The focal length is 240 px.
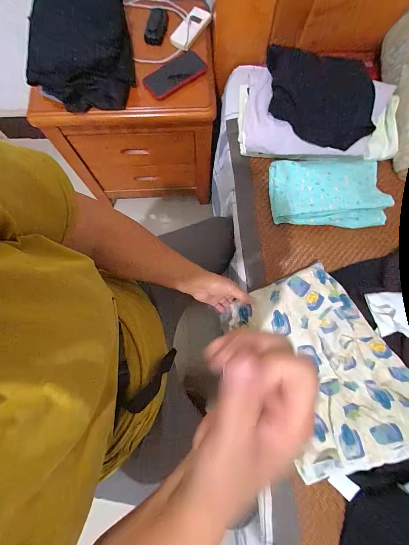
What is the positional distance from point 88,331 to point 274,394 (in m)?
0.154

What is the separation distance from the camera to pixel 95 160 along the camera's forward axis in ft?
2.658

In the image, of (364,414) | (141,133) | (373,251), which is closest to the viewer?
(364,414)

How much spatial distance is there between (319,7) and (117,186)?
30.22 inches

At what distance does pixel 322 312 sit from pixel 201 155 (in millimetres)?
623

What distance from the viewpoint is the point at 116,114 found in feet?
2.062

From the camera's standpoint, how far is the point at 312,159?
542 mm

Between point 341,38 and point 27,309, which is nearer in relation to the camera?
point 27,309

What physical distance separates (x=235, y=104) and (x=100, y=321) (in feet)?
2.114

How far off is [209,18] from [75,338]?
2.855ft

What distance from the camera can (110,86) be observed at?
612mm

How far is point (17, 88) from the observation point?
3.117ft

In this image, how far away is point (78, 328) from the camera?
19.7cm

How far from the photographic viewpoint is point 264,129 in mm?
509

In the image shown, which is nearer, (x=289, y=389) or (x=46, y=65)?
(x=289, y=389)

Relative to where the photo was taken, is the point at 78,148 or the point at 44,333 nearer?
the point at 44,333

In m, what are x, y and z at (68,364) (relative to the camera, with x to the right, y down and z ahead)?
(-0.102, 0.069, 0.184)

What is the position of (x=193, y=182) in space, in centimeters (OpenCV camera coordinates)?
(-4.2, -35.1, 95.1)

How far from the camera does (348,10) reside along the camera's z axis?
0.540 metres

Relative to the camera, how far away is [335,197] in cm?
51.2

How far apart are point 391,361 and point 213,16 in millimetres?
918

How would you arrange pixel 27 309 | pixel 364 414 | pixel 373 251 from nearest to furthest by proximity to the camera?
pixel 27 309 → pixel 364 414 → pixel 373 251

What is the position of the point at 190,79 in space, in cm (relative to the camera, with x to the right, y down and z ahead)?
(-3.5, -49.4, 62.6)
